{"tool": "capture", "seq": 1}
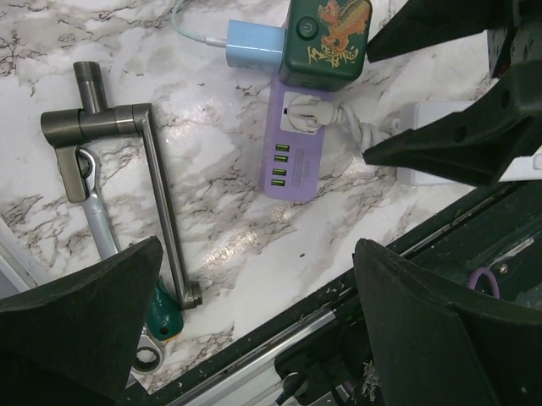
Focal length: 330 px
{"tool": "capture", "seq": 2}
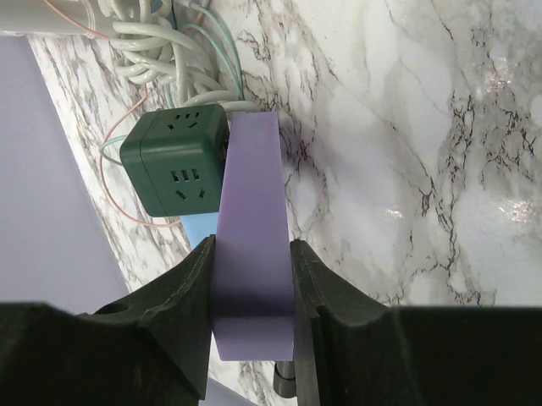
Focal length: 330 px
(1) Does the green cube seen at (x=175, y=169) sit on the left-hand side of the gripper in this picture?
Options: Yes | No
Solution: Yes
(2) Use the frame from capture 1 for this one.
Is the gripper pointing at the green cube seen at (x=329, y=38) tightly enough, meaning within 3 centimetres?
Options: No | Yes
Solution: No
